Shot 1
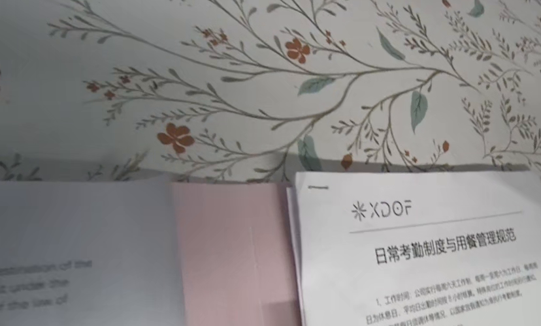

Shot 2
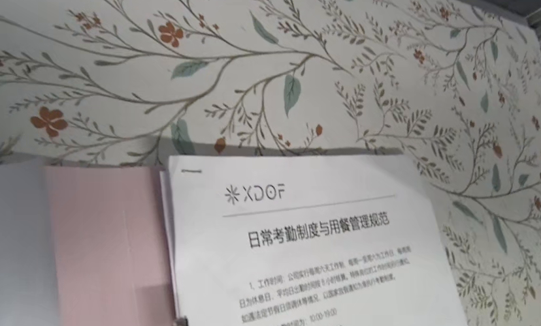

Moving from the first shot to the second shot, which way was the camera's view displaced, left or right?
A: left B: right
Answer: B
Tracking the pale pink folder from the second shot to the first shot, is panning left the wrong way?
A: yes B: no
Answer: A
